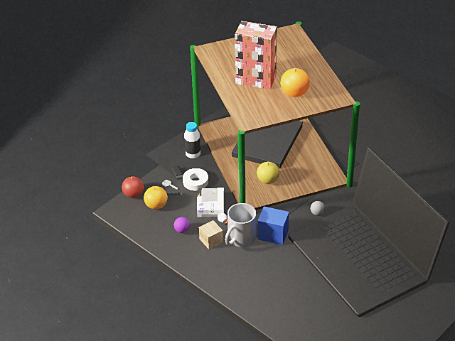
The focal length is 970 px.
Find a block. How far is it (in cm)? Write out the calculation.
Position in the image: (273, 225)
Opposite edges: (269, 242), (276, 209)
Size in pixels = sqrt((276 - 269)^2 + (242 - 209)^2) = 34 px
Real size ≈ 8.9 cm
Depth = focal length * real size / size in pixels = 970 * 8.9 / 34 = 253.9 cm
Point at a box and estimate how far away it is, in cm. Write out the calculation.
Position in the image: (256, 55)
Opposite edges: (255, 86), (256, 23)
Size in pixels = sqrt((256 - 255)^2 + (86 - 23)^2) = 63 px
Real size ≈ 17.0 cm
Depth = focal length * real size / size in pixels = 970 * 17.0 / 63 = 261.7 cm
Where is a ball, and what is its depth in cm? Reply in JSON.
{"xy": [181, 224], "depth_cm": 259.0}
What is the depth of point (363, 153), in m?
2.84
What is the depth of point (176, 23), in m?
4.51
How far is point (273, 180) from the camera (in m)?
2.71
